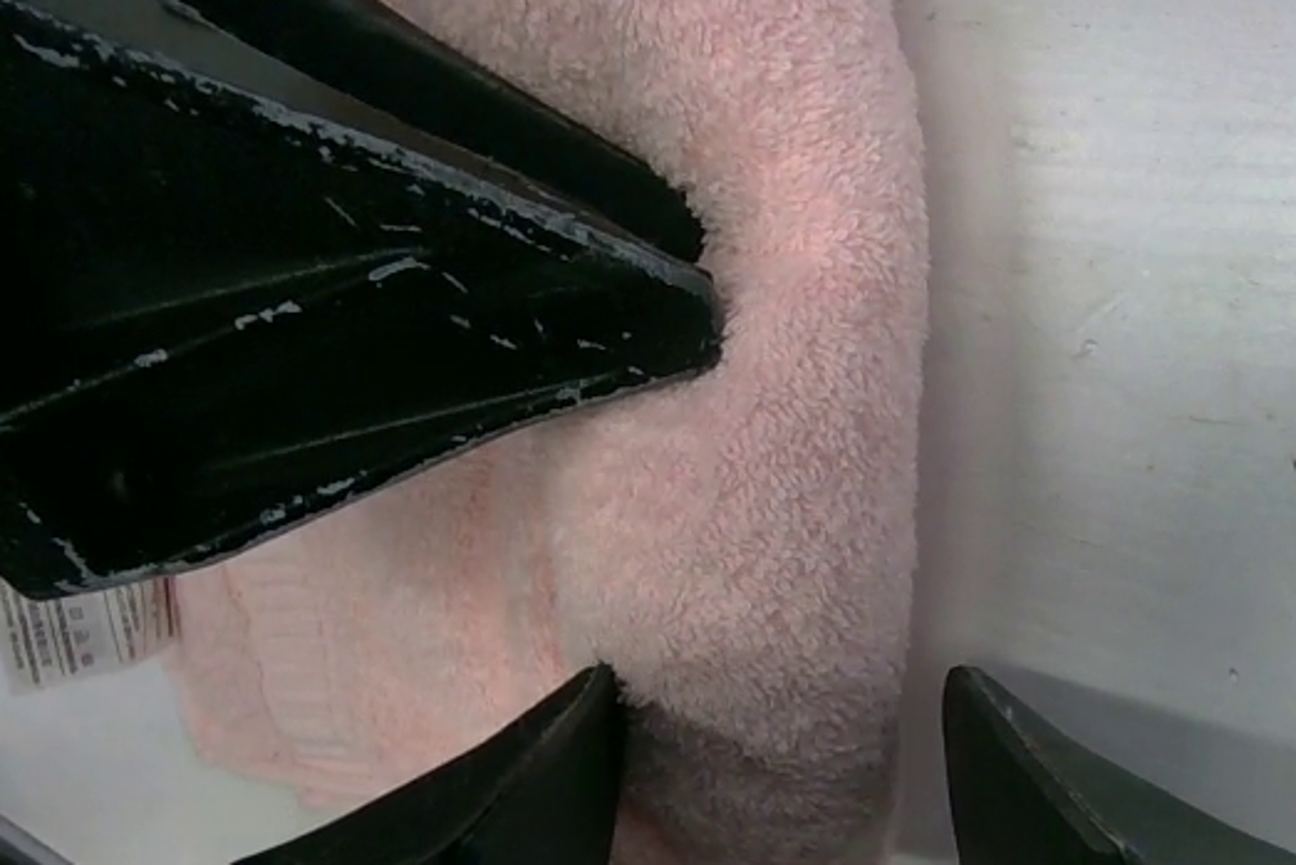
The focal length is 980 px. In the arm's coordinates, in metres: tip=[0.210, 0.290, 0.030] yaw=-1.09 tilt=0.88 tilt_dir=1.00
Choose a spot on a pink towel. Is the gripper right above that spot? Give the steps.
Pink towel: pixel (709, 534)
Spot straight below the gripper: (783, 690)
Gap right in the picture ≈ 0.004 m
Gap up in the picture ≈ 0.026 m
Picture right, in the arm's axes = (cos(yaw), sin(yaw)) = (cos(-1.09), sin(-1.09)) = (0.462, -0.887)
Picture up, in the arm's axes = (-sin(yaw), cos(yaw)) = (0.887, 0.462)
Move = gap right × picture right + gap up × picture up = 0.004 × (0.462, -0.887) + 0.026 × (0.887, 0.462) = (0.025, 0.008) m
New position = tip + move = (0.210, 0.290) + (0.025, 0.008) = (0.235, 0.298) m
Length of the move = √(0.025² + 0.008²) = 0.026 m
Lined up (within 0.02 m)? 0.026 ≥ 0.02, so no
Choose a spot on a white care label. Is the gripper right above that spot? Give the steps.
White care label: pixel (75, 638)
Spot straight below the gripper: (783, 690)
Gap right in the picture ≈ -0.175 m
Gap up in the picture ≈ -0.008 m, after correcting for the viewing angle (in raw pixels, the point is above the landing spot)
Picture right, in the arm's axes = (cos(yaw), sin(yaw)) = (cos(-1.09), sin(-1.09)) = (0.462, -0.887)
Picture up, in the arm's axes = (-sin(yaw), cos(yaw)) = (0.887, 0.462)
Move = gap right × picture right + gap up × picture up = -0.175 × (0.462, -0.887) + (-0.008) × (0.887, 0.462) = (-0.088, 0.152) m
New position = tip + move = (0.210, 0.290) + (-0.088, 0.152) = (0.122, 0.442) m
Length of the move = √((-0.088)² + 0.152²) = 0.176 m
Lined up (within 0.02 m)? 0.176 ≥ 0.02, so no
